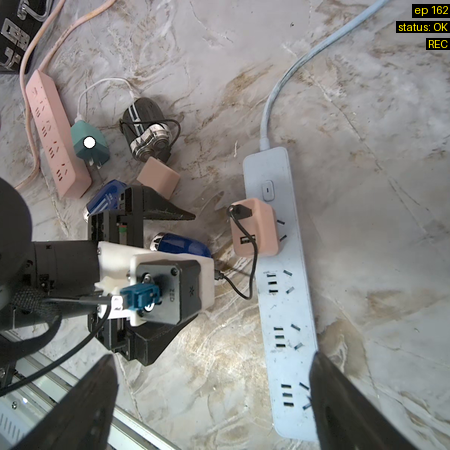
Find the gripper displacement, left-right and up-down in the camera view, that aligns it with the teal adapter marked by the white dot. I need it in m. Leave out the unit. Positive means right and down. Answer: [-0.167, -0.028]
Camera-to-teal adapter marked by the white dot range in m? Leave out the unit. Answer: 0.332
